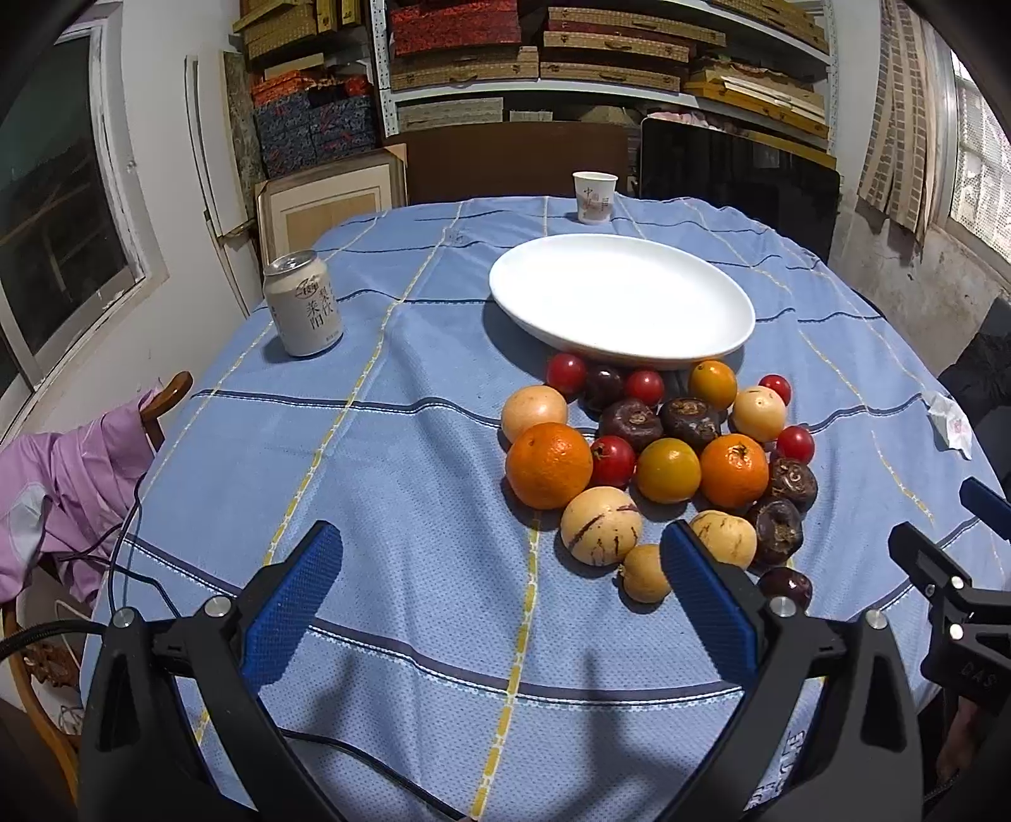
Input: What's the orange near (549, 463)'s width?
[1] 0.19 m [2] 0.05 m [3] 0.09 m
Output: 2
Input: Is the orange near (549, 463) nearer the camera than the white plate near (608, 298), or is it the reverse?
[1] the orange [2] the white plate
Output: 1
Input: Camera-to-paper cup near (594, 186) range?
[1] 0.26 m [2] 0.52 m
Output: 2
